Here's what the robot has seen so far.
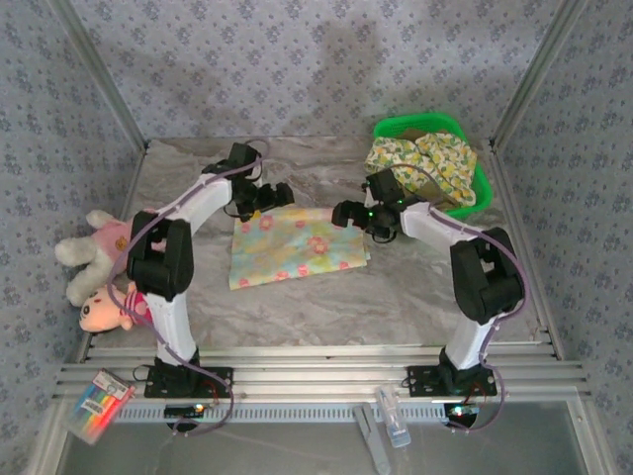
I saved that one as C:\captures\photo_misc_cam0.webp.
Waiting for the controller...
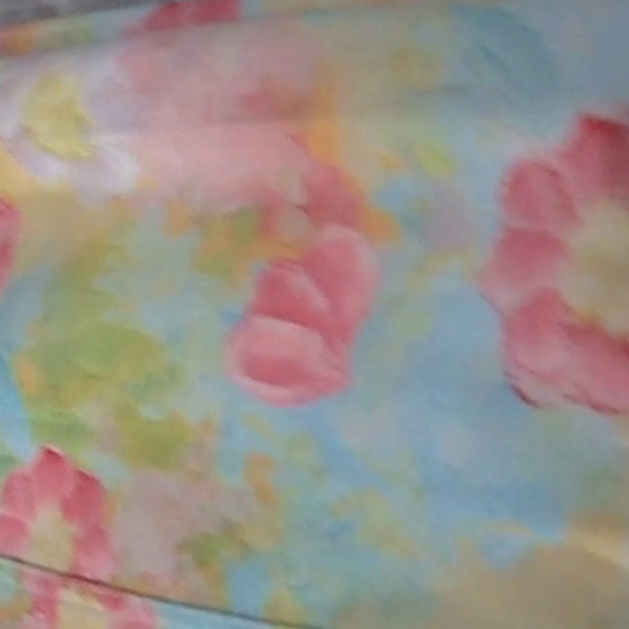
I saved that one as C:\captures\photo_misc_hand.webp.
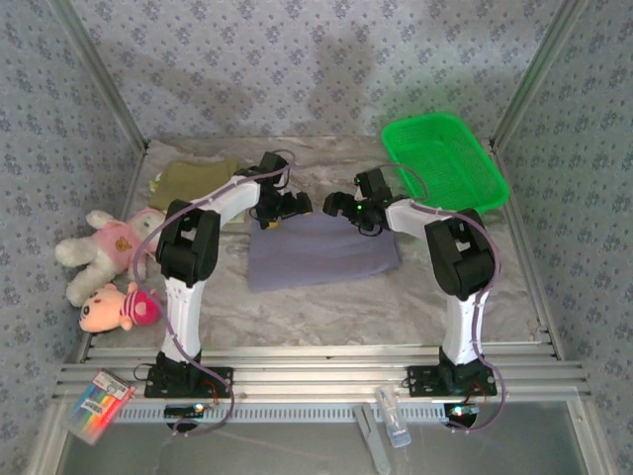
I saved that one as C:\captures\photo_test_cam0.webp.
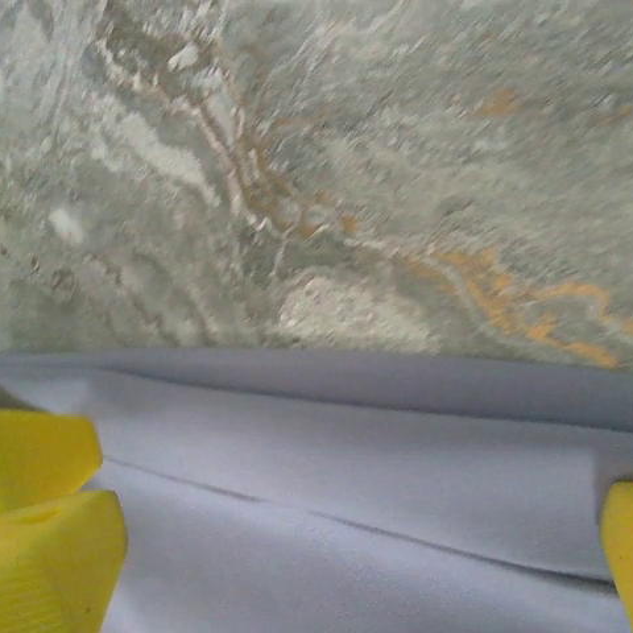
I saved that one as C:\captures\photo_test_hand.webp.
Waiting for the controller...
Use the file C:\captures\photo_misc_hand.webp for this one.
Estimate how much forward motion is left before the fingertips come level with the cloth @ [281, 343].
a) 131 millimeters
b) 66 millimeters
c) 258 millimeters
b)
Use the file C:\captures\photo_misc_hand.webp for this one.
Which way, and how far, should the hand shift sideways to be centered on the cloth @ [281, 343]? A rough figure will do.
left 9 millimeters
